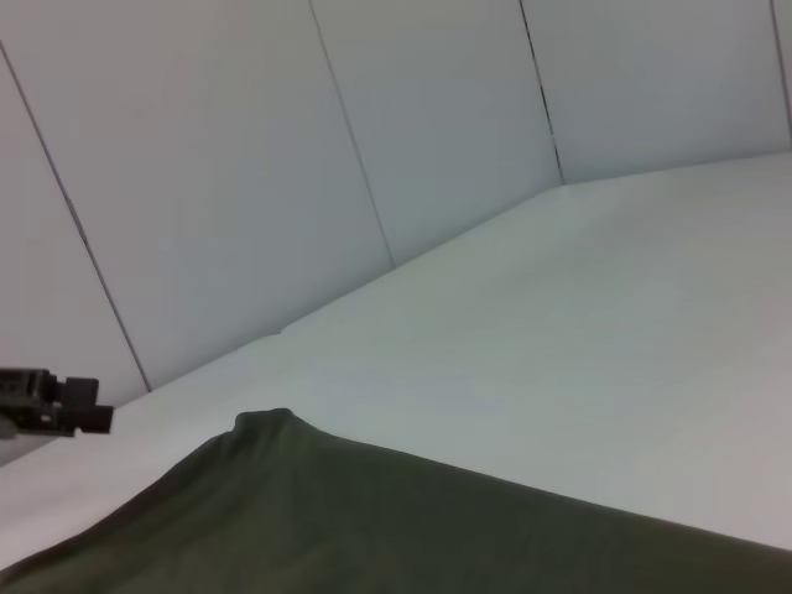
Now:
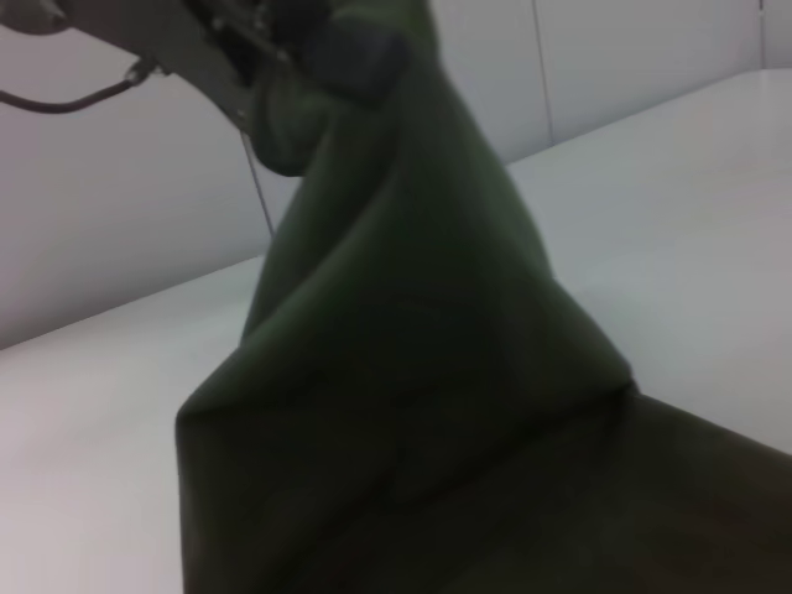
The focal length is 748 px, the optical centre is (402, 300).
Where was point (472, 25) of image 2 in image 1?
[307, 175]
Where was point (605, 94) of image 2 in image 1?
[433, 219]
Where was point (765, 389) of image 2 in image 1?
[524, 445]
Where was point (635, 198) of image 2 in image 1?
[453, 306]
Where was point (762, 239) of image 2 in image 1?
[541, 329]
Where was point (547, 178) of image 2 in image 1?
[387, 297]
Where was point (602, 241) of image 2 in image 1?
[424, 346]
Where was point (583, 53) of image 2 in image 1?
[408, 188]
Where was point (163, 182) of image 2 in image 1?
[35, 344]
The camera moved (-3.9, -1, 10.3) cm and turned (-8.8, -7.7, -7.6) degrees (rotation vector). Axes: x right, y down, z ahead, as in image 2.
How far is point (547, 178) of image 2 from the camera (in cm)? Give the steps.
In image 1: (387, 297)
Lens distortion: small
With the camera's turn undone = (387, 297) rotated by (8.8, 7.7, 7.6) degrees = (497, 186)
Shift in x = 497 - 547 = -50 px
Pixels from centre = 497 - 402 = 95 px
Depth = (focal length · move right - pixels from centre · move ahead) / shift = (748 · (-3.9) - 95 · 10.3) / (-50) = (-2917.2 - 978.5) / (-50) = -3895.7 / (-50) = 77.9 cm
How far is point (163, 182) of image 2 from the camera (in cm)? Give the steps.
In image 1: (35, 344)
Lens distortion: small
With the camera's turn undone = (35, 344) rotated by (8.8, 7.7, 7.6) degrees = (155, 189)
Shift in x = 155 - 163 = -8 px, too small to triangulate
Depth ≈ 72.6 cm
